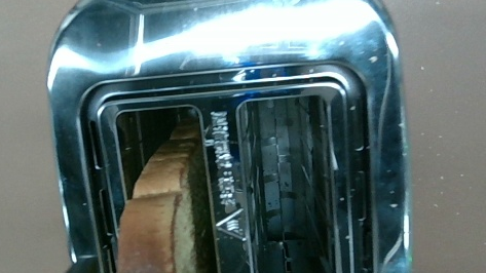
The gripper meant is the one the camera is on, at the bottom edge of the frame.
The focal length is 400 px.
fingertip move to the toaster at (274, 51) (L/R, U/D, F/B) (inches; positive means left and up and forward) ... [-1, +3, +0]
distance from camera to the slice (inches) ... 5
